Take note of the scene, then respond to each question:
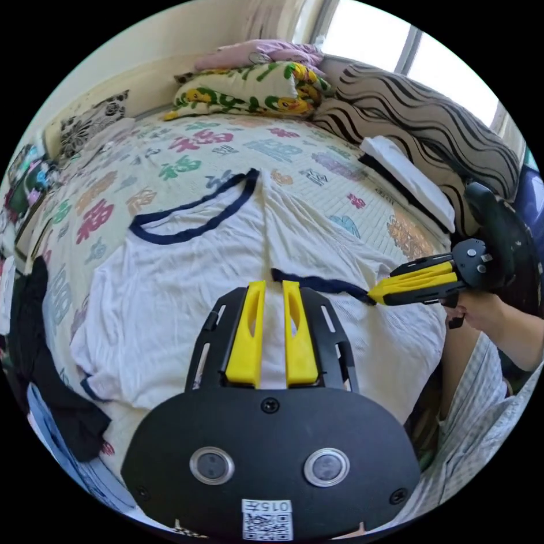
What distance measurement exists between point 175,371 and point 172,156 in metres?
0.55

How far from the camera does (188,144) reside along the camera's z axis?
0.41m

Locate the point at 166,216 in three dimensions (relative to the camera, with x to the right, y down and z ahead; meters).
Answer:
(-0.199, -0.106, 0.259)

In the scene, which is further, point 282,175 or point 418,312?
point 282,175

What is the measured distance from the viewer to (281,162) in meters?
0.39

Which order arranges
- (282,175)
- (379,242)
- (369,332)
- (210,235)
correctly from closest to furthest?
(369,332), (210,235), (379,242), (282,175)

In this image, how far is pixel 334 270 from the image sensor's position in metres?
0.25

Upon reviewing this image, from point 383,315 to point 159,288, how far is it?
1.161ft

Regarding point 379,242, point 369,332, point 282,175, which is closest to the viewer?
point 369,332

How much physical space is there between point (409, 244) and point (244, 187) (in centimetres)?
42.5

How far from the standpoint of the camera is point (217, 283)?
219 millimetres

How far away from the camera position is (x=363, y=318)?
21.7 cm

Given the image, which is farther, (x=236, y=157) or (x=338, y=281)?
(x=236, y=157)

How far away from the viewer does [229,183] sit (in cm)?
30.5

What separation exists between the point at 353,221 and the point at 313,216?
3.86 inches

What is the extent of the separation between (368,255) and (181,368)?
0.36m

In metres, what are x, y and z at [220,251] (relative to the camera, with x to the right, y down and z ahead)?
(-0.080, -0.031, 0.240)

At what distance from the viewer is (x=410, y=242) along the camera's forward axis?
0.33 m

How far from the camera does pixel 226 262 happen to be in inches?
9.22

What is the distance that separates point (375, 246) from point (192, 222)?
0.36m

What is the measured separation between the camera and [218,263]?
231mm

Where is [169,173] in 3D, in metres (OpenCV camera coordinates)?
(-0.261, -0.253, 0.323)

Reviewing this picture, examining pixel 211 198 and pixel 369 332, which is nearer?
pixel 369 332
